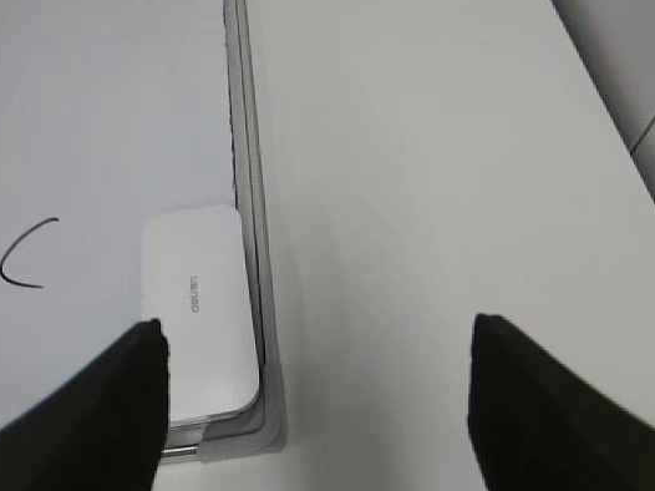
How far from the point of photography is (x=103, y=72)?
0.488 m

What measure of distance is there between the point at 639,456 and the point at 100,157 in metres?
0.430

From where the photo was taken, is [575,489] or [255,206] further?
[255,206]

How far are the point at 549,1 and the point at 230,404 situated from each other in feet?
1.462

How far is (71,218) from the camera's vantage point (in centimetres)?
41.5

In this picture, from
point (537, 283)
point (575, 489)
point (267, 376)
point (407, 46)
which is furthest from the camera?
point (407, 46)

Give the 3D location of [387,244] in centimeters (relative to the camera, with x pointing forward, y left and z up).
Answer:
(41.6, -4.1, 0.0)

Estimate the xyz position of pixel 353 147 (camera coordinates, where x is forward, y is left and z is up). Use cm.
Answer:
(45.9, -1.9, 7.4)

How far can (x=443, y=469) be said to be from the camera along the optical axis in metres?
0.346

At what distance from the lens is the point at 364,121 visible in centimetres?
47.2

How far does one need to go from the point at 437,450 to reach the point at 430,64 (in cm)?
30.7

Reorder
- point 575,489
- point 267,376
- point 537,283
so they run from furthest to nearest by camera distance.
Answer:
point 537,283 → point 267,376 → point 575,489

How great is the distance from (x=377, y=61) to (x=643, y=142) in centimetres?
21.3

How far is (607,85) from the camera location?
49.6 centimetres

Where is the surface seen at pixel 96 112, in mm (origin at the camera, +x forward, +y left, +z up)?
(466, 177, 102)

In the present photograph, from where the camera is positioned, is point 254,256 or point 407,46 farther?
point 407,46

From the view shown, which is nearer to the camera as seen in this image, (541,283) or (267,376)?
(267,376)

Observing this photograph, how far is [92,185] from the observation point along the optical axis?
430mm

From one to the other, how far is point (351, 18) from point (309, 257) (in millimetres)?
242

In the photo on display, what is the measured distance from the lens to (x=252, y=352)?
0.338 metres

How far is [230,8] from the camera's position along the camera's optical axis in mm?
528

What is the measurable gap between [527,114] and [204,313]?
0.295m

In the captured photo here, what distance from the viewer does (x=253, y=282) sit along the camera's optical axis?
389mm
